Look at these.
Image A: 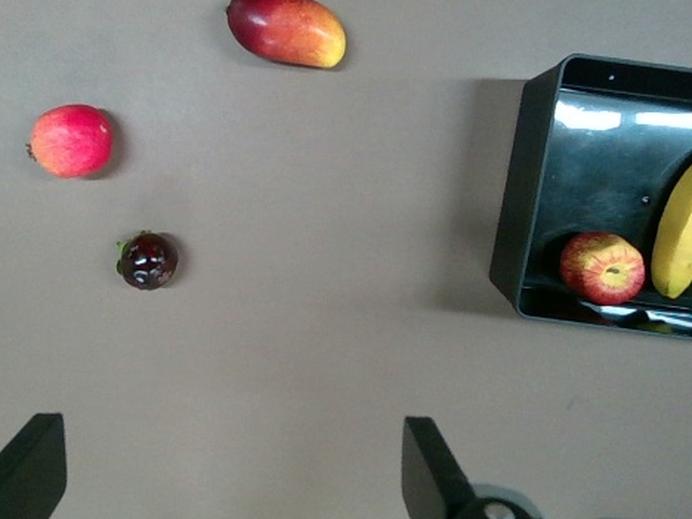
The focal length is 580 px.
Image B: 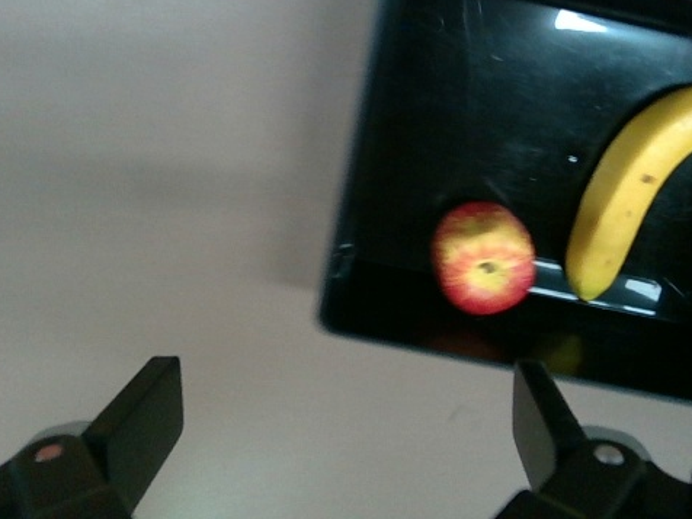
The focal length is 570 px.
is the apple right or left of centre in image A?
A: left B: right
B
